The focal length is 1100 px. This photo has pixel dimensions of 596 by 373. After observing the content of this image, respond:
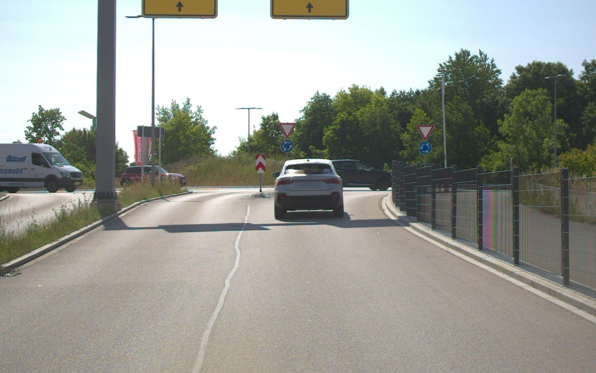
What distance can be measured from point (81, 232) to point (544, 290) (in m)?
13.1

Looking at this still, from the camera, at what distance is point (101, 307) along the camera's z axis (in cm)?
1218

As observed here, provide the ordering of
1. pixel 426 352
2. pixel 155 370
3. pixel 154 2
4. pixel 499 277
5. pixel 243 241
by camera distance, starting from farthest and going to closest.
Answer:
pixel 154 2, pixel 243 241, pixel 499 277, pixel 426 352, pixel 155 370

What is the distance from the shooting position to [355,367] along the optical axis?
820 centimetres

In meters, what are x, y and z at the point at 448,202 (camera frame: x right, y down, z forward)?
(2.98, 0.31, 21.88)

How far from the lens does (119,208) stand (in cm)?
3225

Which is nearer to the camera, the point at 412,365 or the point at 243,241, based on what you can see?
the point at 412,365

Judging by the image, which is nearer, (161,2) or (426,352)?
(426,352)

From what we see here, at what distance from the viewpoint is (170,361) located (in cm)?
863

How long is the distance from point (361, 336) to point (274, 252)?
9.22 metres

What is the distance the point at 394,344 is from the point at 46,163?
50.6 m

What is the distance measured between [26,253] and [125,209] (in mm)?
14571

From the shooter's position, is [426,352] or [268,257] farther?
[268,257]

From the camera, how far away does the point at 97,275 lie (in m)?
15.8

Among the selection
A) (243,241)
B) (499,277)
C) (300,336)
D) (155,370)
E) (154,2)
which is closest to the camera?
(155,370)

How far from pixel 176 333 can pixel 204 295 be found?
2.85 metres

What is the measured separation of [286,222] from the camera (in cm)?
2730

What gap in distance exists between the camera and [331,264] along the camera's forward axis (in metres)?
16.7

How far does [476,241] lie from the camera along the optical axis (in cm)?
1934

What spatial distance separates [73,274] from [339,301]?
5.26m

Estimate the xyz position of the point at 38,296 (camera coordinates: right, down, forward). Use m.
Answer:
(-3.11, 1.31, 13.26)

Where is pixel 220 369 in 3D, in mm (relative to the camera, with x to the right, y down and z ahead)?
(-576, 1355, 8243)

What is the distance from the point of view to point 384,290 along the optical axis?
13267mm
